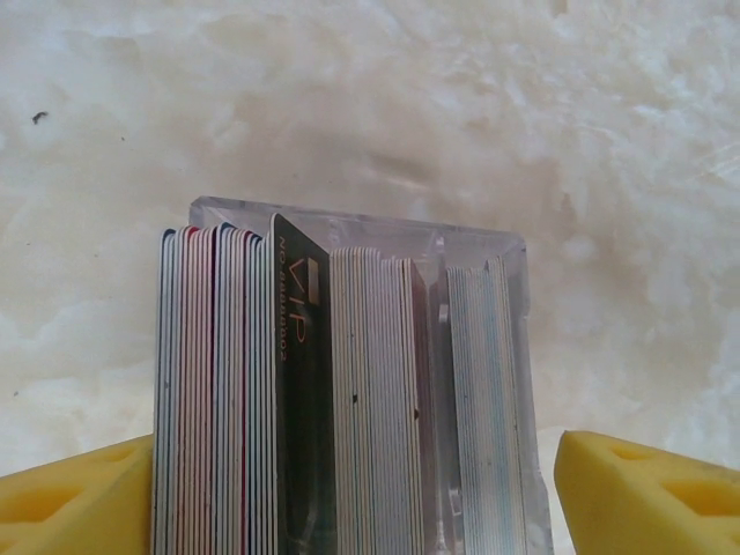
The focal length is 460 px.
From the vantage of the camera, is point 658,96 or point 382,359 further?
point 658,96

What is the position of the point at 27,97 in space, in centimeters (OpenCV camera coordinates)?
(-11.6, -6.2, 15.2)

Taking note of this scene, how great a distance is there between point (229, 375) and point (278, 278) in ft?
0.062

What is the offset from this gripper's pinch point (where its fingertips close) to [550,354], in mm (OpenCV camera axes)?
(78, -4, 103)

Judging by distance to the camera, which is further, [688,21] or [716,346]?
[688,21]

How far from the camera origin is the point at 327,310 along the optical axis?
0.091m

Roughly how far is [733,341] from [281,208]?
0.235 meters

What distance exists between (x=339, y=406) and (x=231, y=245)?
3.7 centimetres

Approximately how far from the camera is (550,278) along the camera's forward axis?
20.3 centimetres

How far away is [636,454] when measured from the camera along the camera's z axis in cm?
7.8

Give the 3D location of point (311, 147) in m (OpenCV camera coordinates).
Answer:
(-0.023, -0.053, 0.179)

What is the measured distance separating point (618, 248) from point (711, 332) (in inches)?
2.69

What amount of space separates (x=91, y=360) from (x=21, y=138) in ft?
0.254

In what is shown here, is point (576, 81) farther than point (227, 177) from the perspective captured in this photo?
Yes

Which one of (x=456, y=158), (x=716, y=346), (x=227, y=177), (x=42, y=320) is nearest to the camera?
(x=42, y=320)

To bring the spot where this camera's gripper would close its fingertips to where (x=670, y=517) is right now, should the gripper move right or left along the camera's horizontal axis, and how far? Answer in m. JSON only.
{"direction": "right", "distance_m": 0.040}

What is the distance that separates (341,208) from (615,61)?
0.577ft

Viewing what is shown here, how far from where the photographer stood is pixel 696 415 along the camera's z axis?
21.6 cm

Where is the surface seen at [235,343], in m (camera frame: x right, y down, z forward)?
(-0.023, 0.011, 0.079)

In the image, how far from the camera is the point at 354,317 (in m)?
0.091

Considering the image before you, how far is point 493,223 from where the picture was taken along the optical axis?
19.9 centimetres

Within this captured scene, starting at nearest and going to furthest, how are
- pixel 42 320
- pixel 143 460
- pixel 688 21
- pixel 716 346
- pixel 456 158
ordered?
pixel 143 460 < pixel 42 320 < pixel 456 158 < pixel 716 346 < pixel 688 21

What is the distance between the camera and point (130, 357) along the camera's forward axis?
14.8 centimetres

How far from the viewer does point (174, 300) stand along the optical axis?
0.259 ft

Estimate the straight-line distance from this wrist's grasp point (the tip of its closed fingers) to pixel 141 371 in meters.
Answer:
0.094

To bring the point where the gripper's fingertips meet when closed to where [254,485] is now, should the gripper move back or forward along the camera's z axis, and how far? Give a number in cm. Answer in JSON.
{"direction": "back", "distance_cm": 1.8}

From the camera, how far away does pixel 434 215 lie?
7.50 inches
